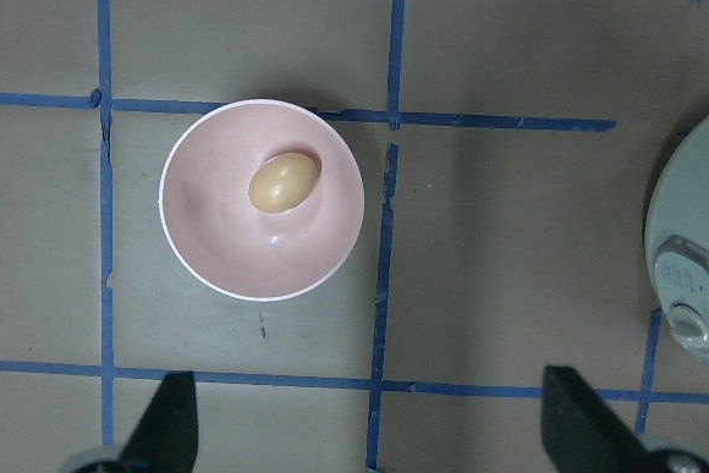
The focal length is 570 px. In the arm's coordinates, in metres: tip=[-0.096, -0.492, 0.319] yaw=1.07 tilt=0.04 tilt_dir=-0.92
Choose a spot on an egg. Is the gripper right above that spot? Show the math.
Egg: at (284, 182)
Going straight down, the gripper lands at: (342, 202)
Gap right in the image ≈ -0.047 m
Gap up in the image ≈ 0.017 m
Image right, in the arm's axes = (cos(yaw), sin(yaw)) = (cos(1.07), sin(1.07)) = (0.480, 0.877)
Image up, in the arm's axes = (-sin(yaw), cos(yaw)) = (-0.877, 0.480)
Move = gap right × image right + gap up × image up = -0.047 × (0.480, 0.877) + 0.017 × (-0.877, 0.480) = (-0.037, -0.033) m
Target = tip + move = (-0.096, -0.492) + (-0.037, -0.033) = (-0.133, -0.525) m
Length of the move = √((-0.037)² + (-0.033)²) = 0.050 m
Lined up (within 0.02 m)? 0.050 ≥ 0.02, so no
